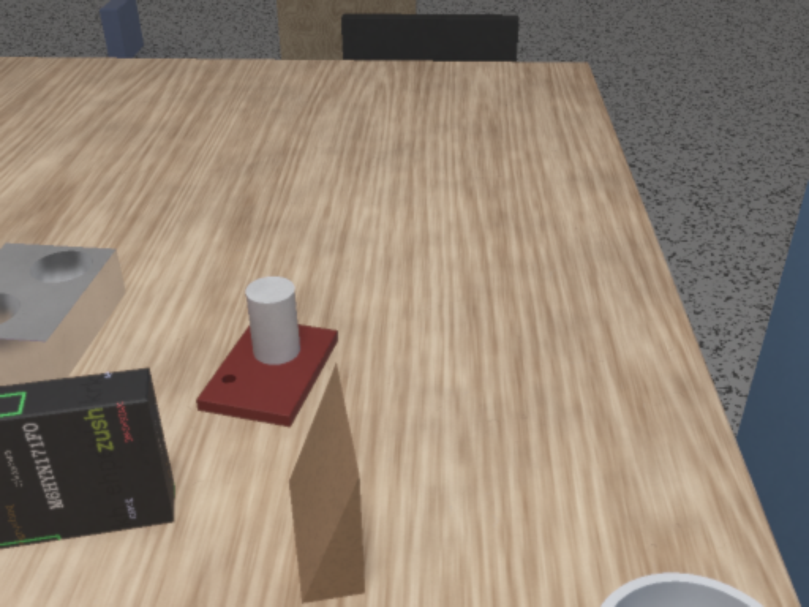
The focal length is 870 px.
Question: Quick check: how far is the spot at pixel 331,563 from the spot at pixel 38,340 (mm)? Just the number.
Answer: 214

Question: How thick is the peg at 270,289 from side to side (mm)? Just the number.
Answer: 26

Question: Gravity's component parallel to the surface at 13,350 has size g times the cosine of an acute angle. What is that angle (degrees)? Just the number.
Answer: 0

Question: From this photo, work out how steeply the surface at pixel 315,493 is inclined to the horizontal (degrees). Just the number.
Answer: 69

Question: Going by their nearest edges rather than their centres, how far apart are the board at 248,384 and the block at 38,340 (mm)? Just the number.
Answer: 81

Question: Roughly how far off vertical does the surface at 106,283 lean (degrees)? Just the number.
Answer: 0

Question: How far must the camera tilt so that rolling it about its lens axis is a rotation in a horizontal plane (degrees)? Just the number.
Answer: 56

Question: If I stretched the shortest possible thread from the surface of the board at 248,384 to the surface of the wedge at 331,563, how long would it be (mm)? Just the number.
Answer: 38

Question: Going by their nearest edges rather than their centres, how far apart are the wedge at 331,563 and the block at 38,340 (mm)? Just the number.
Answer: 150

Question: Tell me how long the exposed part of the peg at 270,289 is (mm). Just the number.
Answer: 41

